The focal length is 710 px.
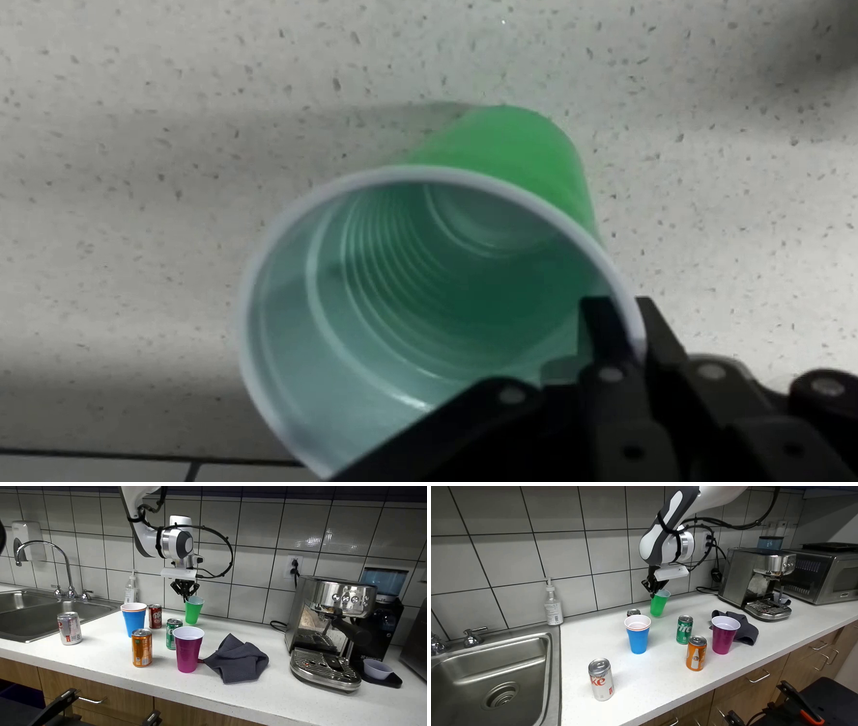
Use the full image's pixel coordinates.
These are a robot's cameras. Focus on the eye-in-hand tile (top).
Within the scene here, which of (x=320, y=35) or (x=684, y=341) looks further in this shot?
(x=684, y=341)

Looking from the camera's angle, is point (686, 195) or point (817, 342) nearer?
point (686, 195)

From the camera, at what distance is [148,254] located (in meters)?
0.334

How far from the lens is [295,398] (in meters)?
0.168

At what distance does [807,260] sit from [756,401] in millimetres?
220

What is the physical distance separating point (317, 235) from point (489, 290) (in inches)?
2.79

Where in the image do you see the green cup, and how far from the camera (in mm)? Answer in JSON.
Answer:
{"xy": [448, 277], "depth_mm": 226}

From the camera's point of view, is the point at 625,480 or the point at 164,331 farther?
the point at 164,331

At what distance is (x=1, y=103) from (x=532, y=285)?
22.4cm

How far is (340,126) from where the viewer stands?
0.288 metres

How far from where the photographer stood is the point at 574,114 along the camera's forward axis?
0.897 feet

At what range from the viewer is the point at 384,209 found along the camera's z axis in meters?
0.213

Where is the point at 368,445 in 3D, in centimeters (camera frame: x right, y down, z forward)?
(-1.5, 5.1, 17.5)

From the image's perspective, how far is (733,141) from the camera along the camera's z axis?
273mm

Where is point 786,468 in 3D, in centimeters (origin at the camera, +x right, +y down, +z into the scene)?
(4.7, 3.0, 8.8)

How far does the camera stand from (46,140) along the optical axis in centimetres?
30.6

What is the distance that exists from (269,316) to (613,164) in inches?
6.72

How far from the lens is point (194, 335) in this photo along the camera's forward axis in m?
0.362
